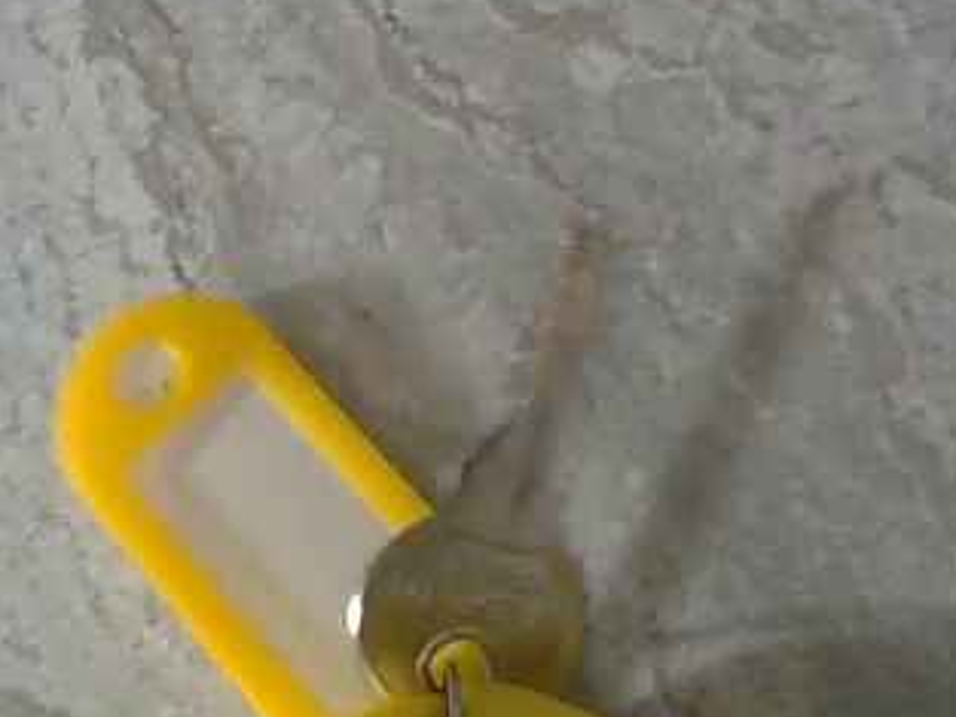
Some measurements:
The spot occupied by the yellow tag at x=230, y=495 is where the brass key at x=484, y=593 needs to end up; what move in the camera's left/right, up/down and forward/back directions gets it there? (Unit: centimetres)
2.2 cm to the left; 0.7 cm up; 0.7 cm forward.

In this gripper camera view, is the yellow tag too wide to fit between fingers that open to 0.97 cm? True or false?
True.

